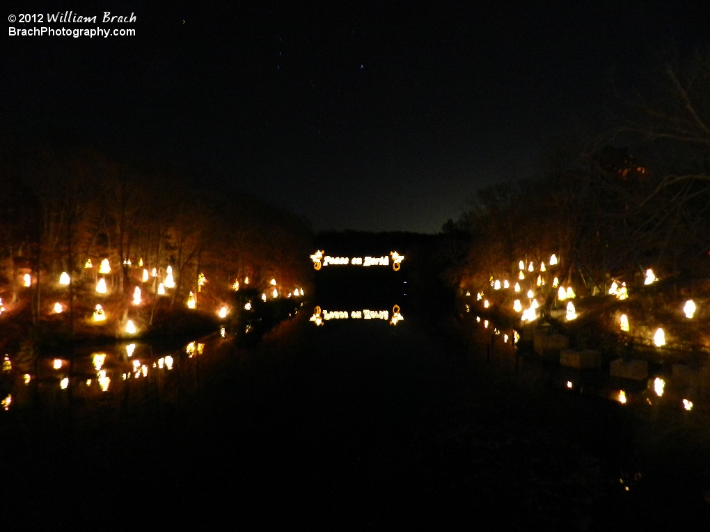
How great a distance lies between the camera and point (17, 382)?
1388 centimetres

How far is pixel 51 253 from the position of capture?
21.1m

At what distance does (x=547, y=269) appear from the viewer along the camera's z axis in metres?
26.8

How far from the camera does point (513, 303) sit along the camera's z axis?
32.3 metres

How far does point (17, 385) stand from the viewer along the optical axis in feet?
44.5

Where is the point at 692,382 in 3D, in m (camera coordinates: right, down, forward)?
(8.21, 2.85, 13.01)

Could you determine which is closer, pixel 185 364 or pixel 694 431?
pixel 694 431

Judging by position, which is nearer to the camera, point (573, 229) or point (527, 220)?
point (573, 229)

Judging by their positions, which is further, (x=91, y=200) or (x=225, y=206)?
(x=225, y=206)

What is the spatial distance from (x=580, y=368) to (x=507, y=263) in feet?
61.8

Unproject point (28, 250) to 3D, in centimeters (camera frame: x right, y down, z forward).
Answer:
(-1271, -62, 2081)

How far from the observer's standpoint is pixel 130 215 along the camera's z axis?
22.6 metres

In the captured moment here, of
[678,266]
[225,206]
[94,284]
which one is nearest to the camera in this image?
[678,266]

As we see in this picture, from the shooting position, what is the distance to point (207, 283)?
2953 cm

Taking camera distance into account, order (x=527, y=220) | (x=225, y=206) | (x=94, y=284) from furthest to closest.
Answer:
(x=225, y=206)
(x=527, y=220)
(x=94, y=284)

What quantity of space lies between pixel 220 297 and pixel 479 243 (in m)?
20.7

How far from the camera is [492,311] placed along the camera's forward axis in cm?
3656

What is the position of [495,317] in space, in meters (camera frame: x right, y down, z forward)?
(9.25, 3.38, 35.03)

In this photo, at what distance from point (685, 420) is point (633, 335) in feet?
22.2

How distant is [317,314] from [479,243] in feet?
44.7

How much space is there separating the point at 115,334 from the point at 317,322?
14222 millimetres

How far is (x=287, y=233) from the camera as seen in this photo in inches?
1677

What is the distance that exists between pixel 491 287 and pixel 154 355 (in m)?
26.7
